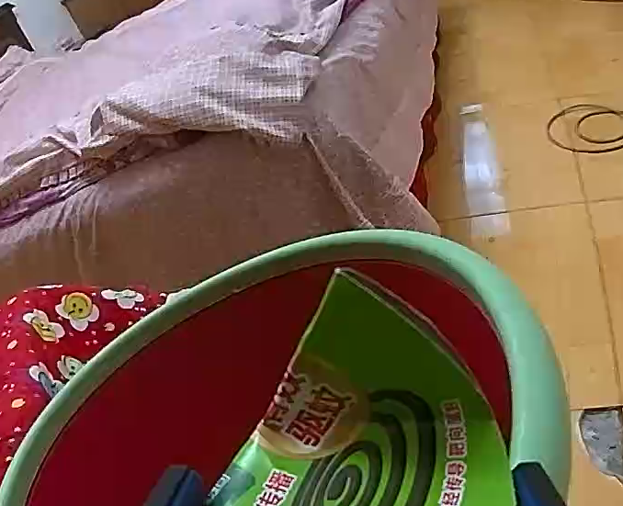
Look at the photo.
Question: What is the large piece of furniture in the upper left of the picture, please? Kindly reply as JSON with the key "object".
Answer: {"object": "bed"}

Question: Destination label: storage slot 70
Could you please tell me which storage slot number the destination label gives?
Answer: Slot 70

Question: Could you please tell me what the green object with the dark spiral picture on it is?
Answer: It is a box of mosquito coils.

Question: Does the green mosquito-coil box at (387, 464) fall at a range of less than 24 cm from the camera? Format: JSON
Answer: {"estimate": true}

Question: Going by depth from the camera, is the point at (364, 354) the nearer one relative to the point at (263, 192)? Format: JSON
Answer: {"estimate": true}

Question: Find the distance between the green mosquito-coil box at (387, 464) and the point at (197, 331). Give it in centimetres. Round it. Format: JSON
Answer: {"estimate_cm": 21}

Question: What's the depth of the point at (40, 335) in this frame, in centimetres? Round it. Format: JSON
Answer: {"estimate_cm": 39}

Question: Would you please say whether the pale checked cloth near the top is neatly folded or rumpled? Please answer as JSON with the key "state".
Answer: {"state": "rumpled"}

